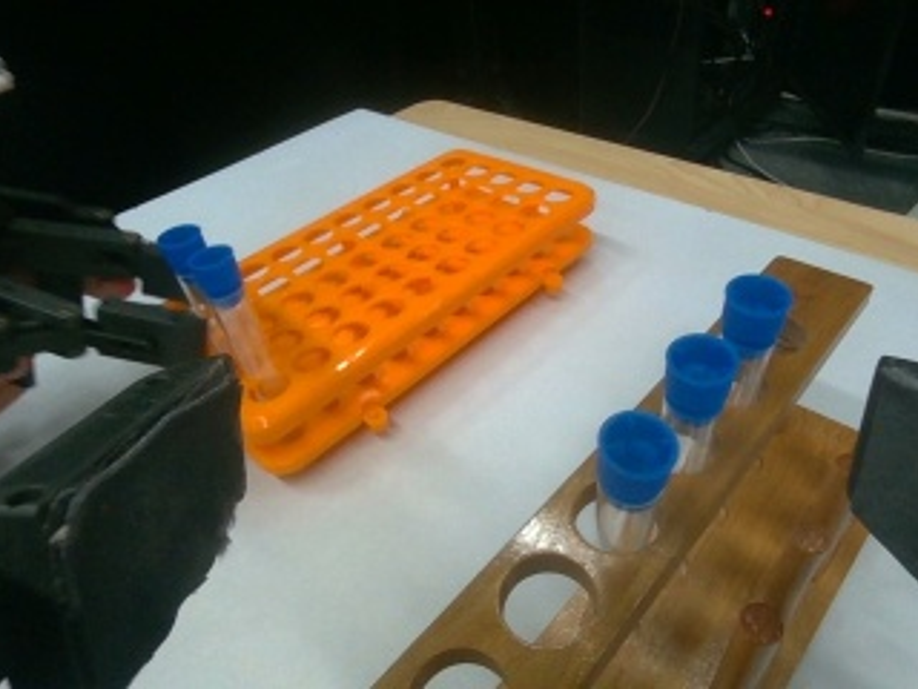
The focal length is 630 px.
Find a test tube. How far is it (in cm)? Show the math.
Location: (635, 455)
Edges: (599, 479), (668, 482)
Size in the image = sqrt((668 - 599)^2 + (482 - 479)^2) = 69 px
True size ≈ 1.4 cm
Distance from the camera = focal length * true size / size in the image = 630 * 1.4 / 69 = 12.8 cm
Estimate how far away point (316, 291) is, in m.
0.322
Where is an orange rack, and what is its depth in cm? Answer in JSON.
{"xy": [391, 279], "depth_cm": 33.5}
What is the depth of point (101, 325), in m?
0.232
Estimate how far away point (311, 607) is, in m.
0.241
